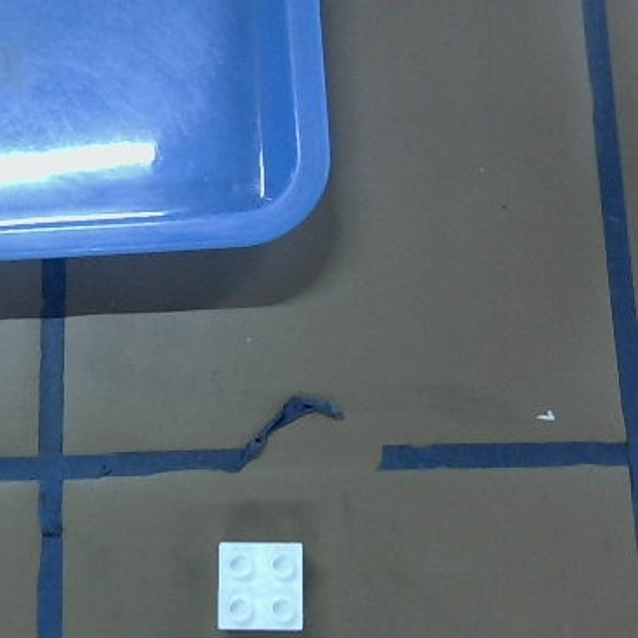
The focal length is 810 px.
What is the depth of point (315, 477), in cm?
32.6
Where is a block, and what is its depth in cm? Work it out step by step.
Position in the image: (258, 572)
Edge pixels: (260, 543), (260, 630)
Size in pixels = 630 - 543 = 87 px
True size ≈ 3.2 cm
Distance from the camera = focal length * true size / size in pixels = 810 * 3.2 / 87 = 29.8 cm
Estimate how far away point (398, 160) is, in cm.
34.7
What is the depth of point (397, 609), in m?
0.317
